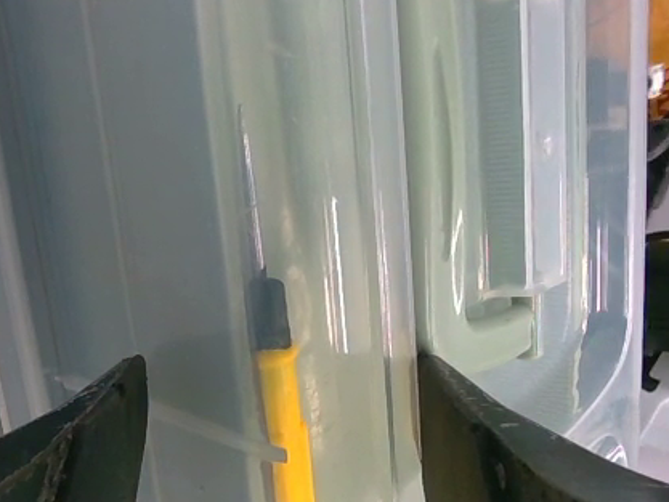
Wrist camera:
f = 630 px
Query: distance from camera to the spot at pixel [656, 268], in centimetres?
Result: 40.7
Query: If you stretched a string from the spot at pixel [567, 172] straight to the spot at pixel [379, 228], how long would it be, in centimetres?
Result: 8.9
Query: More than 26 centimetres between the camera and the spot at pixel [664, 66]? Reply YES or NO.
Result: YES
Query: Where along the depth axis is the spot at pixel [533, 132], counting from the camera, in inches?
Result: 6.6
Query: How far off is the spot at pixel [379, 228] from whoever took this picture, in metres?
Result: 0.123
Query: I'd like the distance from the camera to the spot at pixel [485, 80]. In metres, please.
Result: 0.166
